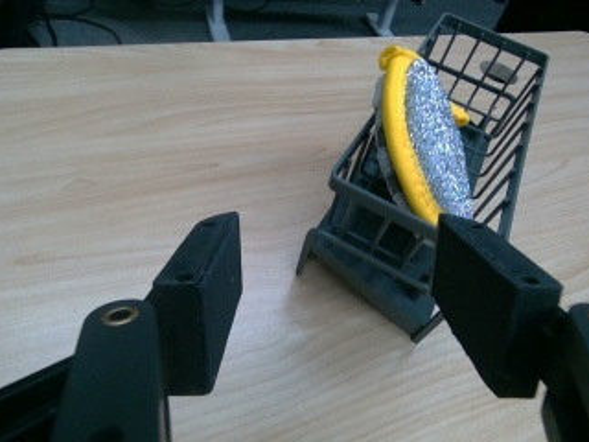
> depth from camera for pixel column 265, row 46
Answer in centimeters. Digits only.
43.9
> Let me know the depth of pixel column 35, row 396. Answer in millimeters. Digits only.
61
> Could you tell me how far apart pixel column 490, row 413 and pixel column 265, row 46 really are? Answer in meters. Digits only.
0.397
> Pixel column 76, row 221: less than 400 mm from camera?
Yes.
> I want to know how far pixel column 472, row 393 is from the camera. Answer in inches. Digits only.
9.8
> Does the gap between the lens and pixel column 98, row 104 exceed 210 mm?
Yes.
